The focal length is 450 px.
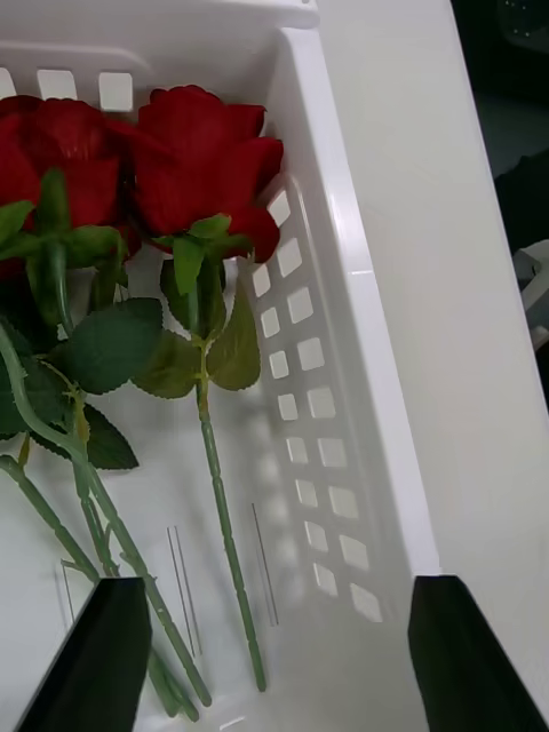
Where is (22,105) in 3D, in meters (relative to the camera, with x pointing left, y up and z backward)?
(0.104, 0.110, -0.187)

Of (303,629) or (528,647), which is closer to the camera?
(303,629)

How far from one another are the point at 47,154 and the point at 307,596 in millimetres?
260

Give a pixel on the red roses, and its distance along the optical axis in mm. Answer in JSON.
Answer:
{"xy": [206, 160], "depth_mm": 186}

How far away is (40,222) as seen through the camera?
16.2 centimetres

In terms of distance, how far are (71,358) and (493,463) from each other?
11.92 inches

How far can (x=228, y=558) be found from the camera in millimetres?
252

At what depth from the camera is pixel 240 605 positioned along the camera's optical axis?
251 mm

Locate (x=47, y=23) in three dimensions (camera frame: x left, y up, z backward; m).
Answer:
(0.084, 0.131, -0.169)

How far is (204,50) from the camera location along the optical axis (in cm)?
19.3

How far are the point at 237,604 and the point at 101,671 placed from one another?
19.4cm

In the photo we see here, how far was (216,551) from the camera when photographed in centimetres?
25.7

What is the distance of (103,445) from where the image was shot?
0.734 ft

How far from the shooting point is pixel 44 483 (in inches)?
9.23

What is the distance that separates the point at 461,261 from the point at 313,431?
207 millimetres

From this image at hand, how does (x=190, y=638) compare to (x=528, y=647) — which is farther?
(x=528, y=647)

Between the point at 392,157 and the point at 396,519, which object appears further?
the point at 392,157

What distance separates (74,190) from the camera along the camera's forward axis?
16.7 centimetres
